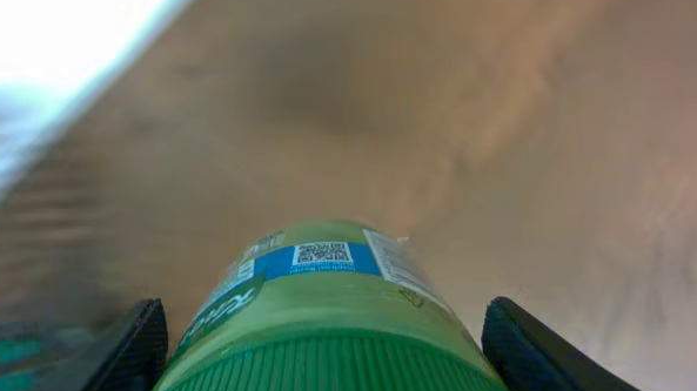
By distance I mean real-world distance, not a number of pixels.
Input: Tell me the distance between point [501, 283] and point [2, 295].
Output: 48.4 cm.
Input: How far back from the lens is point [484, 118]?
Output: 32.8 cm.
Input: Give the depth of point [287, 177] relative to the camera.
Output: 34.7 cm.
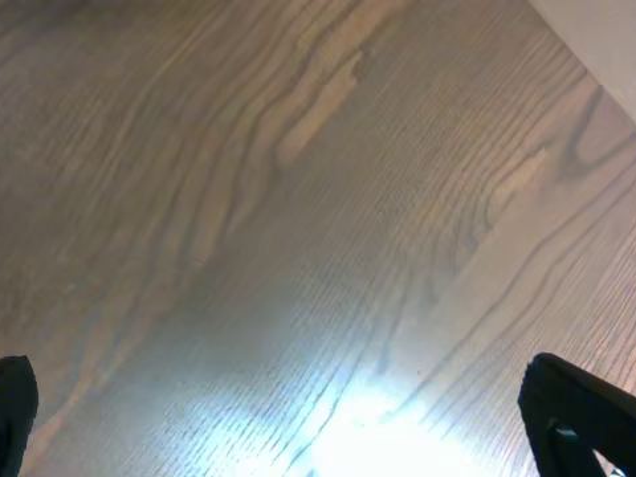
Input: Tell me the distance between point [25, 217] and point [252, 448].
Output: 25.2 cm.
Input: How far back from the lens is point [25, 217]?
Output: 29.9 cm.
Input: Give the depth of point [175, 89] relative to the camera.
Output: 32.6 cm.
